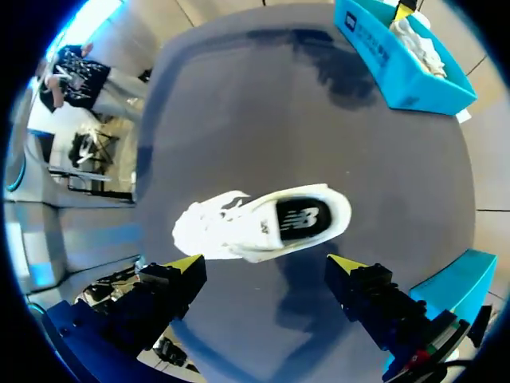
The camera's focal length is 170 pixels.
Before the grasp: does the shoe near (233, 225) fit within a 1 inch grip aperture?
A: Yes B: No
B
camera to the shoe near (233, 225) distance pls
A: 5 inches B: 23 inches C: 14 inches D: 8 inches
D
